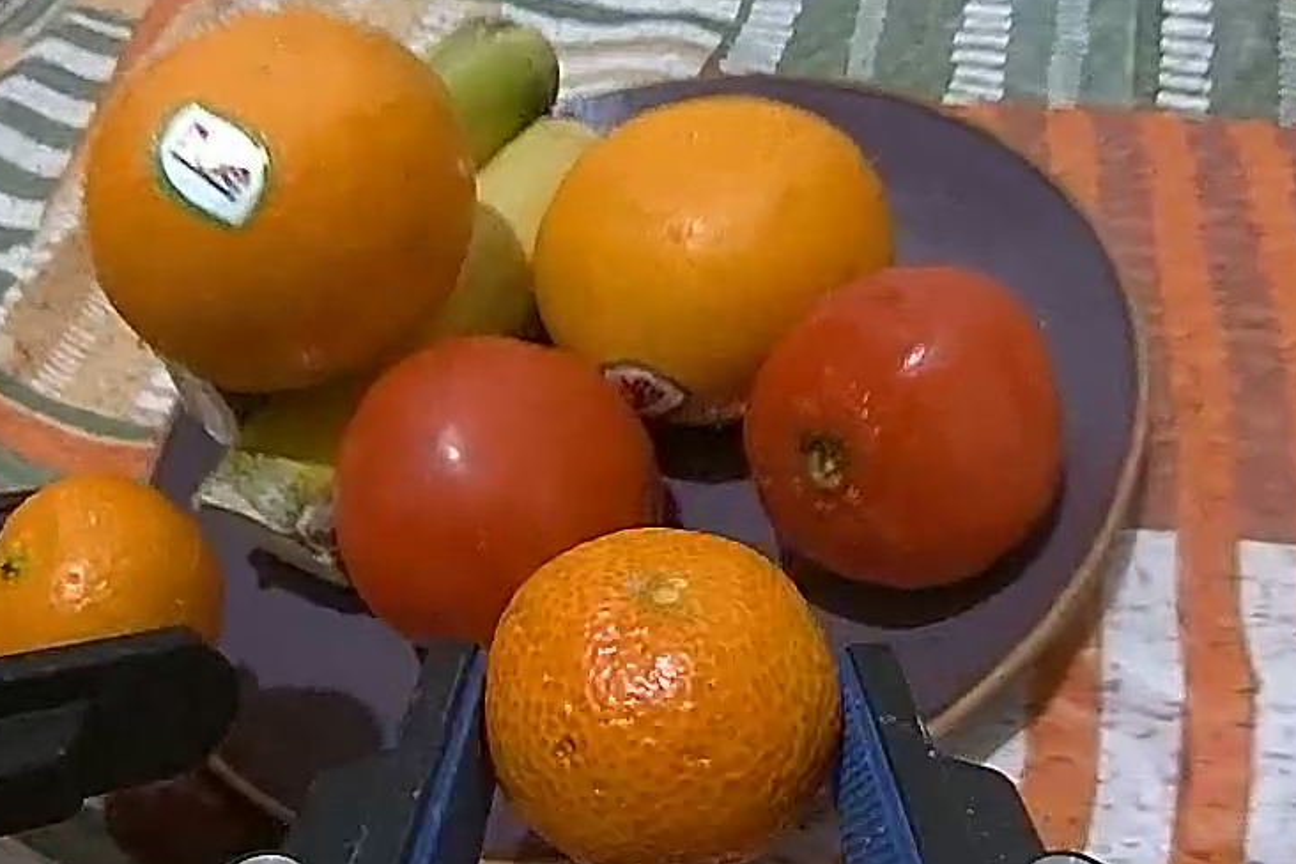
Prompt: Give your best guess for how wide the red tomato located at 905,416 is. Measure in cm. Digits only.
Response: 4.4

Prompt: Can you tell me whether the dark purple plate or the red tomato located at 905,416 is closer to the camera?
Response: red tomato

